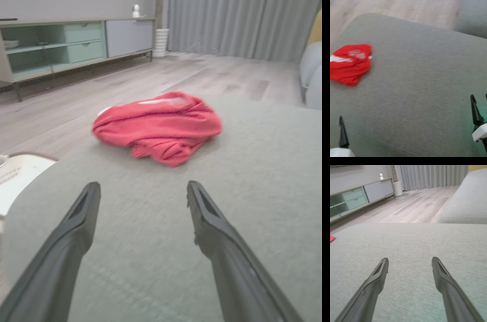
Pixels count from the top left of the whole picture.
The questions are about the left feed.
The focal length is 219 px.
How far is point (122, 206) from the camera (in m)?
0.217
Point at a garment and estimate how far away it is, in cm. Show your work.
Pixel: (161, 125)
Edge pixels: (110, 145), (219, 118)
Size in pixels = √((219 − 110)² + (145 − 118)²) = 112 px
Physical size ≈ 14.3 cm
Distance from the camera = focal length × physical size ÷ size in pixels = 219 × 14.3 ÷ 112 = 28.0 cm
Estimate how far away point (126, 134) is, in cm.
27.2
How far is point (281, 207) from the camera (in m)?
0.198
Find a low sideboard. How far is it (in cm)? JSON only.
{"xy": [58, 46], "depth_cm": 166.8}
